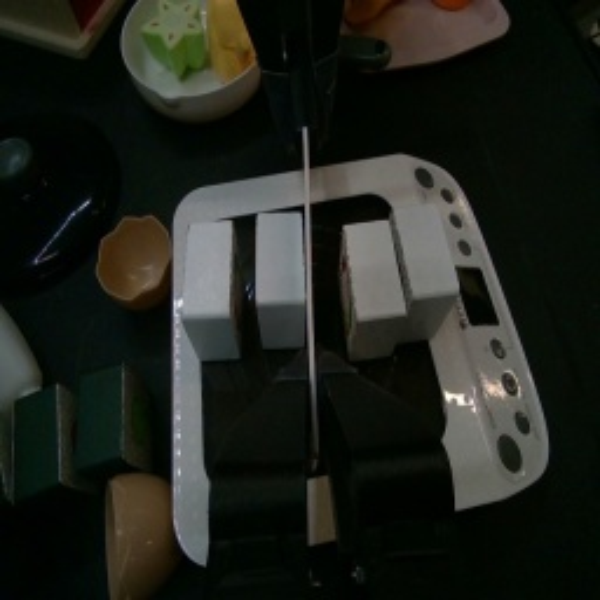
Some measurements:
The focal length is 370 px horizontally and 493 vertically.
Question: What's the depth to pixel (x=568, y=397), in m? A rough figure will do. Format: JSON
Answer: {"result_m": 0.19}

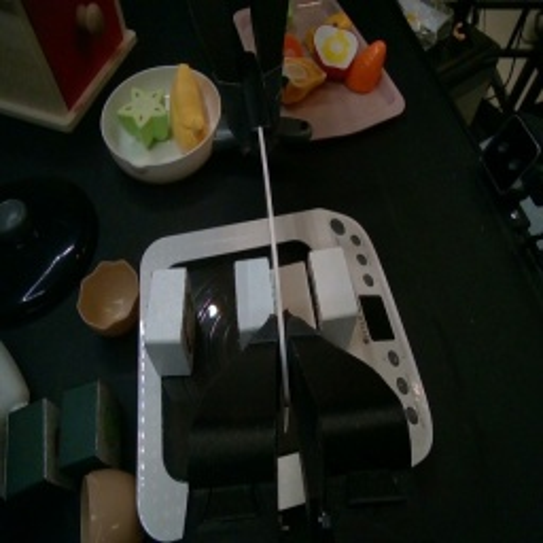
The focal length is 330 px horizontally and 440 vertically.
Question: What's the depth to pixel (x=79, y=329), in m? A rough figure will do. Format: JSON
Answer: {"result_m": 0.24}

